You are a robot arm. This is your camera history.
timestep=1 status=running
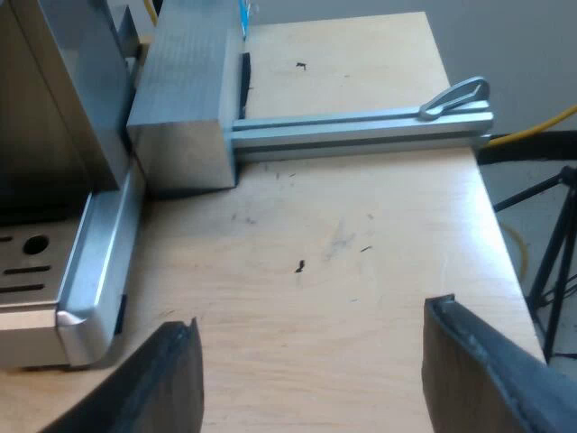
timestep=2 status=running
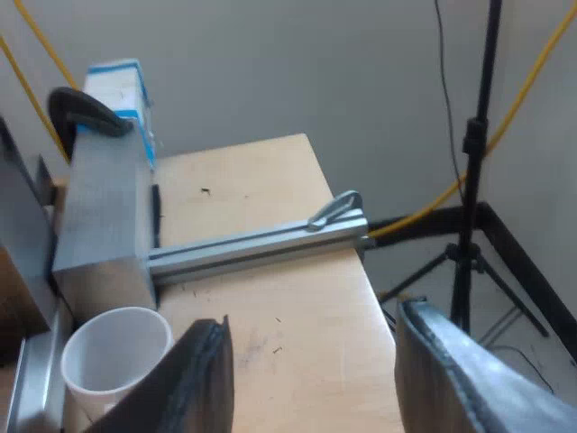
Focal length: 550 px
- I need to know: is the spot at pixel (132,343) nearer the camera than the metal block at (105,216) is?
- Yes
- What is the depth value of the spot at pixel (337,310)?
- I'd estimate 21.7 inches.
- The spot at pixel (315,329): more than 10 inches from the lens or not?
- Yes
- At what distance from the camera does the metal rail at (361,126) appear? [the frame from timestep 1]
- Roughly 20.0 inches.
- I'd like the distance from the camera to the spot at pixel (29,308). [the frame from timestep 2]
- Looks like 18.6 inches.
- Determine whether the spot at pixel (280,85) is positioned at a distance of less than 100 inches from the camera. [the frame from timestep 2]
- Yes
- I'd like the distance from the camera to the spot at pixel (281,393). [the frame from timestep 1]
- The spot at pixel (281,393) sits about 14.5 inches away.
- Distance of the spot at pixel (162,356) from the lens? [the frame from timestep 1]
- 3.8 inches.
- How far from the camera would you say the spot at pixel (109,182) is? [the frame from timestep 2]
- Close to 24.3 inches.
